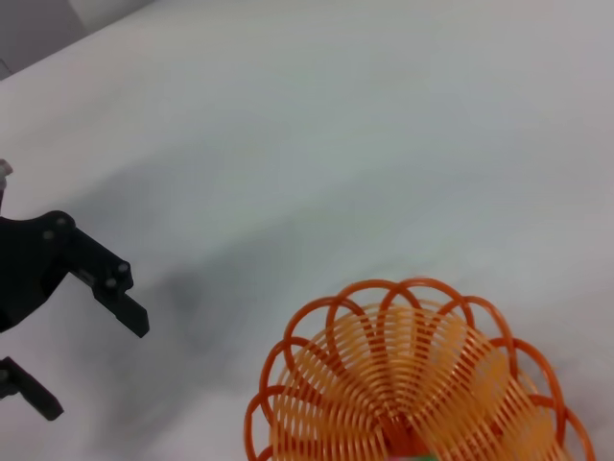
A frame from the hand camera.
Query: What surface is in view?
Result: It is a plain, smooth, whitish surface.
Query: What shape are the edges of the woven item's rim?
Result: Scalloped, with overlapping loops
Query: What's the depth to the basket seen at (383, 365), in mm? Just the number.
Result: 281
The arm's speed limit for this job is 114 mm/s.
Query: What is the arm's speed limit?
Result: 114 mm/s
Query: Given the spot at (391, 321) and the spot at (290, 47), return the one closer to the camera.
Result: spot at (391, 321)
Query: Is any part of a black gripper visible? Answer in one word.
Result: Yes
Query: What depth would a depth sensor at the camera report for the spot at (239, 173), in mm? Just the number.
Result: 429
